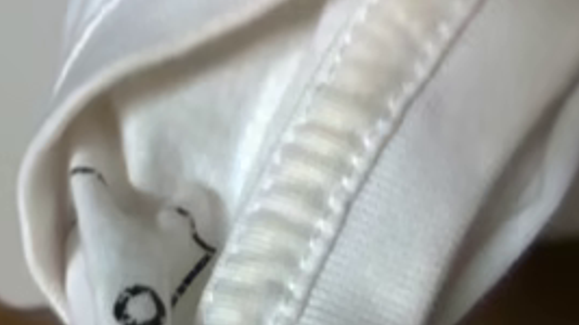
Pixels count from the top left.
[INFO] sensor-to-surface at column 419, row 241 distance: 3 inches
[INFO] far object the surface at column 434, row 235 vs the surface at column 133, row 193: The surface at column 133, row 193
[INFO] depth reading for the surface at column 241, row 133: 4 inches
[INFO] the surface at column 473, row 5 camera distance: 4 inches
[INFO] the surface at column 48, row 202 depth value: 5 inches
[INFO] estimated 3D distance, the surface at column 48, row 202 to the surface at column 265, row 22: 2 inches
